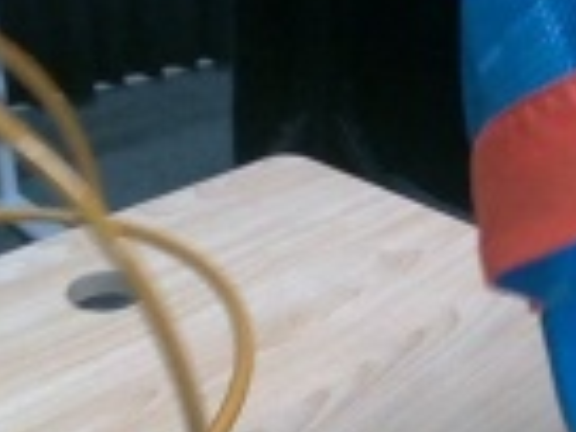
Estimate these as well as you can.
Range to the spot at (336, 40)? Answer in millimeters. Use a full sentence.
Relative to the camera, the spot at (336, 40) sits at a depth of 1647 mm.

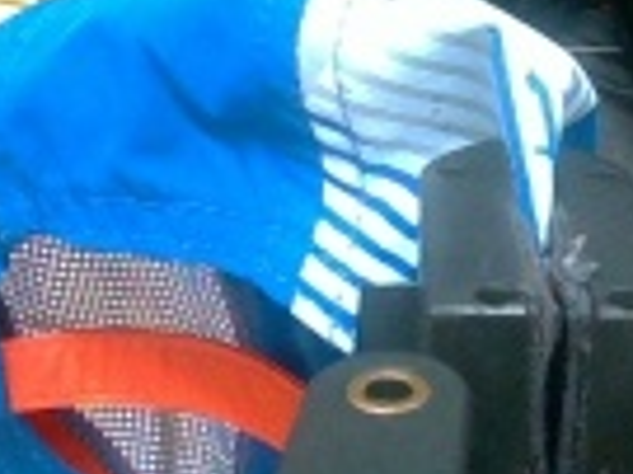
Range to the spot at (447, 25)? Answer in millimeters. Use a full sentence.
Relative to the camera, the spot at (447, 25) sits at a depth of 119 mm.

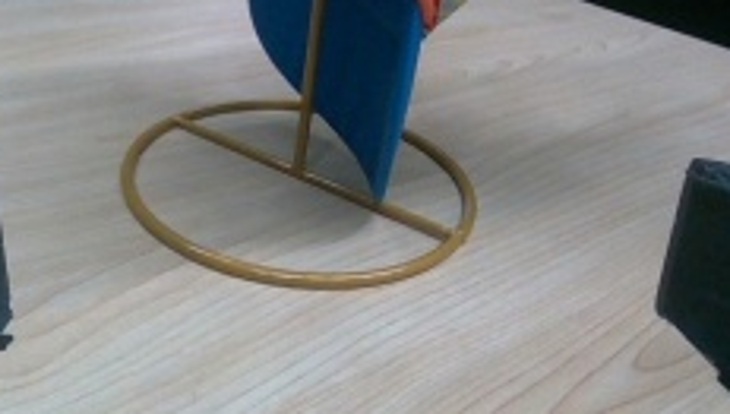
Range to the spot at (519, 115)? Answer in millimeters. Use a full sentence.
Relative to the camera, the spot at (519, 115) sits at a depth of 427 mm.

